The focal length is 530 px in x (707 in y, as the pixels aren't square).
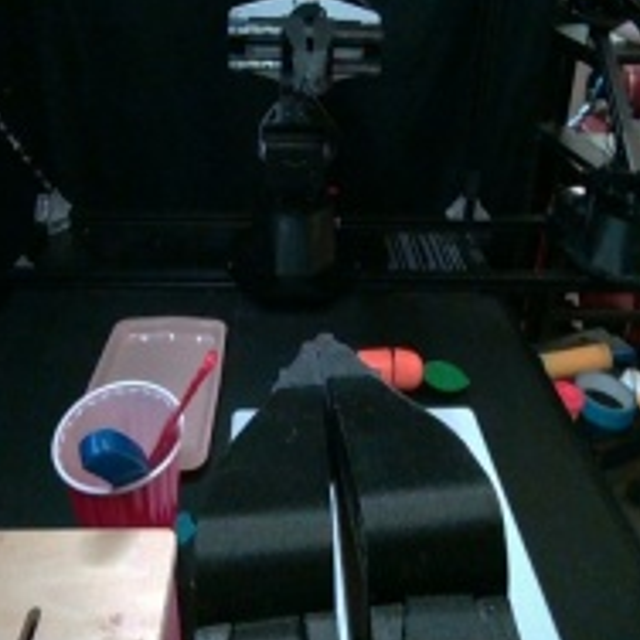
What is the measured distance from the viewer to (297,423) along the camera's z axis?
0.099 m

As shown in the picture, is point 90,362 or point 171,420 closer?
point 171,420

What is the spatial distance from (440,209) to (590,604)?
1.704ft

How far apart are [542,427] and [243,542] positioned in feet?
1.636

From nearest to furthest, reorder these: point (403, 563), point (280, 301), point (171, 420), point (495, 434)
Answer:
1. point (403, 563)
2. point (171, 420)
3. point (495, 434)
4. point (280, 301)

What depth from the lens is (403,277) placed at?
686 millimetres

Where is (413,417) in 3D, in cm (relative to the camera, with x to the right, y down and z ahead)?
(1.7, 1.3, 9.8)

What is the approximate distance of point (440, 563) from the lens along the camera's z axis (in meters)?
0.073

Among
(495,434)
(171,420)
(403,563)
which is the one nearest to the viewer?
(403,563)

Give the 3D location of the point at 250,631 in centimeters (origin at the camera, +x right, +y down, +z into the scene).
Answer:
(-0.9, 3.1, 7.1)

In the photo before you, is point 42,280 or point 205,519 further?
point 42,280

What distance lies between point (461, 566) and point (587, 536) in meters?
0.420

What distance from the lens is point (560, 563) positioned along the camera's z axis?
415 mm

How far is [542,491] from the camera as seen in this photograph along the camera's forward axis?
18.21 inches

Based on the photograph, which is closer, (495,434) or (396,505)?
(396,505)

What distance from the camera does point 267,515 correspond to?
7.5 cm

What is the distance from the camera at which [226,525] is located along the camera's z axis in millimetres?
74

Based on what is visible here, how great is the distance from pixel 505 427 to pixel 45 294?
56.1 cm

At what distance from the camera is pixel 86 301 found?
2.173 feet

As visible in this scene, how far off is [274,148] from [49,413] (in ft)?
1.026

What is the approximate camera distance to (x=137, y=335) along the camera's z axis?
60.4cm

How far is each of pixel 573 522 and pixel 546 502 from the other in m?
0.023

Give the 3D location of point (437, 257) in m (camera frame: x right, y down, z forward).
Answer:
(0.160, -0.065, 0.732)
